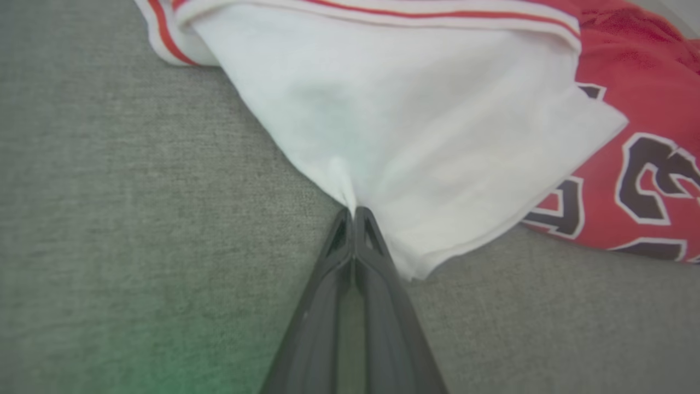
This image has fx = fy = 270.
Distance, the point at (644,271) to the point at (601,331) in cm? Tell me briefly.
=> That's roughly 3.9 centimetres.
How far into the scene is the point at (601,331), counting from the camera in cm? Tell me briefly.
=> Looks like 10.0 centimetres.
What's the z-distance of the point at (542,332) from the camera in cm? Tell me briefly.
=> It's 9.5 centimetres away.
